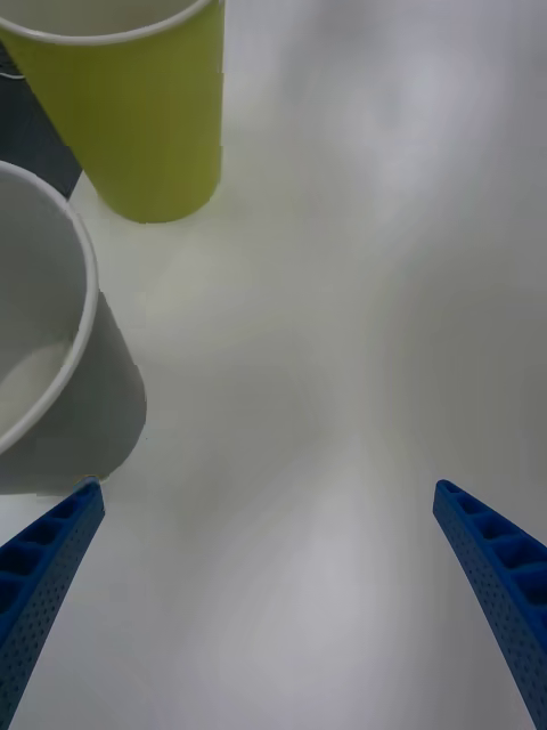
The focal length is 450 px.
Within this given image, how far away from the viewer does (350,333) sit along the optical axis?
495 mm

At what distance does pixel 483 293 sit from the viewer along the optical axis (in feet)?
1.699

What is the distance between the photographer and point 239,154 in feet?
1.907

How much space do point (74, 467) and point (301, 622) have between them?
0.777 ft

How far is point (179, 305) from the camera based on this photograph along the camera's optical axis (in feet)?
1.644

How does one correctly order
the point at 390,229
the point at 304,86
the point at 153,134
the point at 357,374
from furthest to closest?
1. the point at 304,86
2. the point at 390,229
3. the point at 357,374
4. the point at 153,134

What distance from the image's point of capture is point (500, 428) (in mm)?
460

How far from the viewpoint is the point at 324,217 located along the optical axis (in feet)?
1.803

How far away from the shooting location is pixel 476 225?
55.2 cm

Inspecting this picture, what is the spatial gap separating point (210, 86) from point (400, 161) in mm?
285

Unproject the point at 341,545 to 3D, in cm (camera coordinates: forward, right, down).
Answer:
(41.6, 6.5, 16.6)

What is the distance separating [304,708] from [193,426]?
0.863ft

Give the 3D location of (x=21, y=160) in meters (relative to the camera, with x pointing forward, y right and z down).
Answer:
(0.561, -0.317, -0.262)

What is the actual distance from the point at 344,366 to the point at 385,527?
6.52 inches

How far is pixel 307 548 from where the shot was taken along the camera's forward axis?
0.415 meters

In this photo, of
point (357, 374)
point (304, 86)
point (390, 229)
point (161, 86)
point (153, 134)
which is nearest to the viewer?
point (161, 86)

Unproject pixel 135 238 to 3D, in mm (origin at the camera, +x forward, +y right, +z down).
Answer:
(531, -163, -153)

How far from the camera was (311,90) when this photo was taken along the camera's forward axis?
62.7 cm

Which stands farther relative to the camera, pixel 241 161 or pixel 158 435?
pixel 241 161

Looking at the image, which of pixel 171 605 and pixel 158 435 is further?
pixel 158 435

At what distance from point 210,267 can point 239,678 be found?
0.408 meters

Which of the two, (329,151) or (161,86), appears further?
(329,151)

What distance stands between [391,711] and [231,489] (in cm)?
22.7
